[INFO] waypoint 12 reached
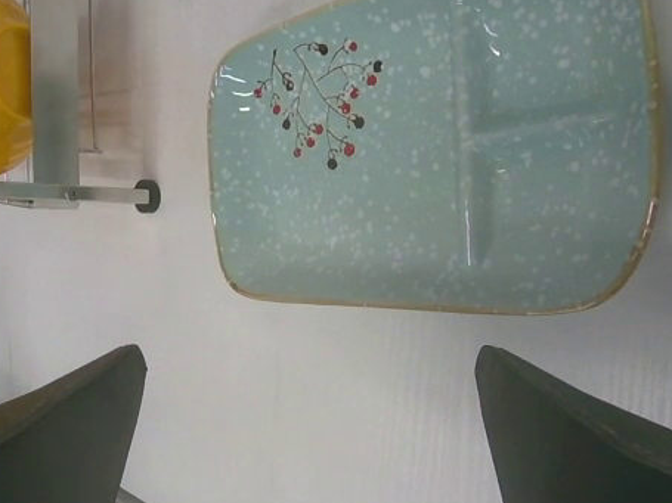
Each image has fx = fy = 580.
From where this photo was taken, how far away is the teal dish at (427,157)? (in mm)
About 257 millimeters from the camera.
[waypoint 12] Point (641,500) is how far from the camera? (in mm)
Around 75 millimeters.
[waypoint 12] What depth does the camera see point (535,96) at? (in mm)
Maybe 225 millimeters.
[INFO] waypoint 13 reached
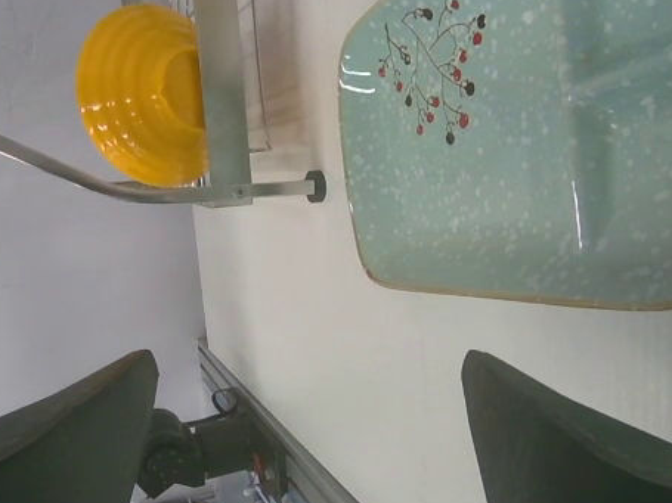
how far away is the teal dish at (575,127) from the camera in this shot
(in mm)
I'd estimate 201 millimeters.
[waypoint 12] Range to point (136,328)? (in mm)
It's 424 millimeters away.
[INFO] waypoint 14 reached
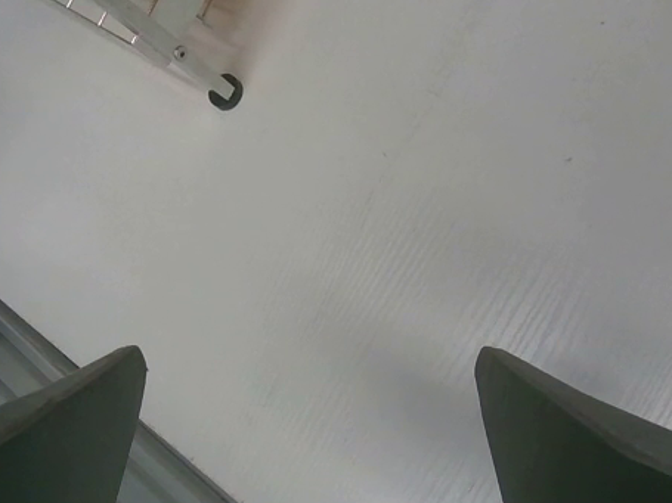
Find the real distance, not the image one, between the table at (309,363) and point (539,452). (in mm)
About 235 millimeters.
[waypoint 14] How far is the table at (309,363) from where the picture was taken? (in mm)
About 335 millimeters.
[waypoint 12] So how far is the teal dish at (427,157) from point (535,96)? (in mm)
About 51 millimeters apart.
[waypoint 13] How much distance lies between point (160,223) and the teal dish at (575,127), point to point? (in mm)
Somewhere around 765 millimeters.
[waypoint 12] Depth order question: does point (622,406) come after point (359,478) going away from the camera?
No.
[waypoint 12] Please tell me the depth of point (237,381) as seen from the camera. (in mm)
Roughly 354 millimeters.
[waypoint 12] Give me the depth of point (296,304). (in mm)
About 319 millimeters from the camera.
